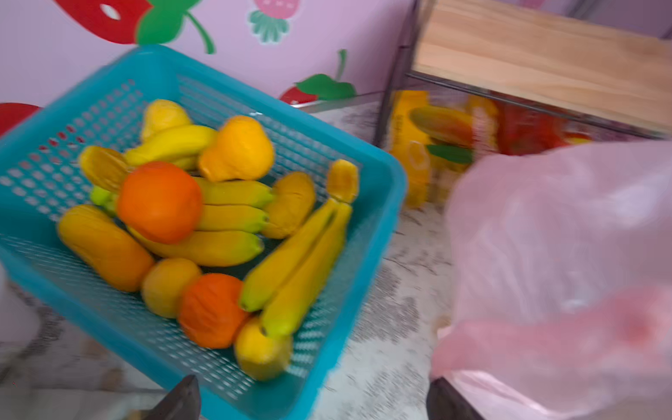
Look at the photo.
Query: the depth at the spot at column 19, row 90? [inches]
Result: Approx. 12.4 in
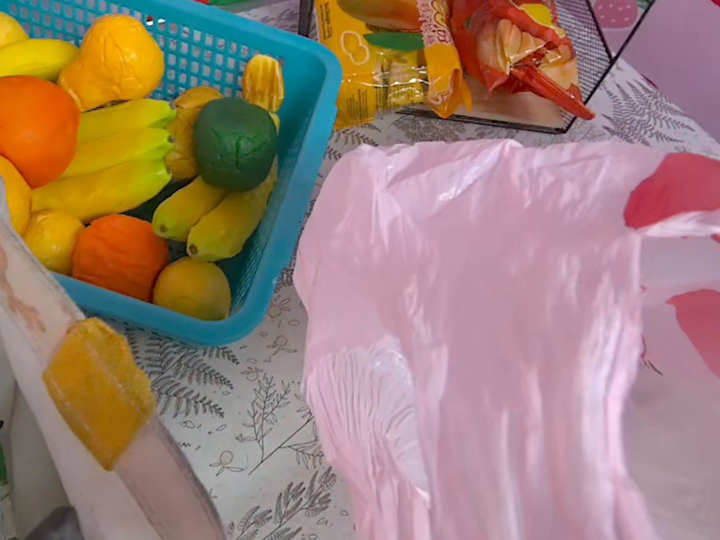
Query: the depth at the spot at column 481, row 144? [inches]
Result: Approx. 4.5 in
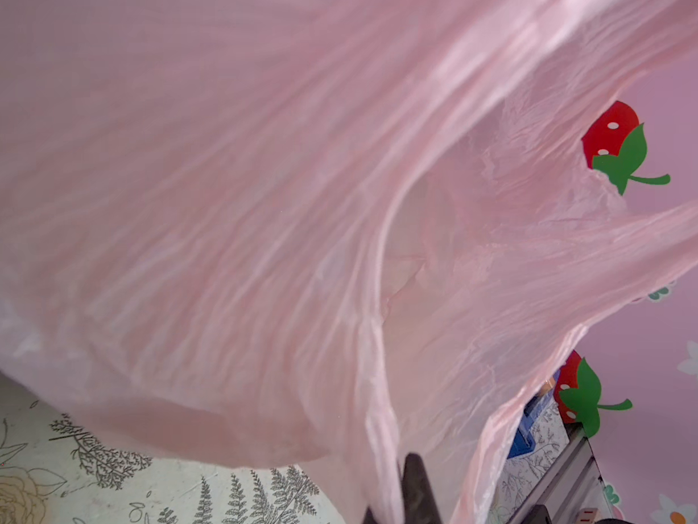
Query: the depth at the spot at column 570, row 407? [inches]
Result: Approx. 23.6 in
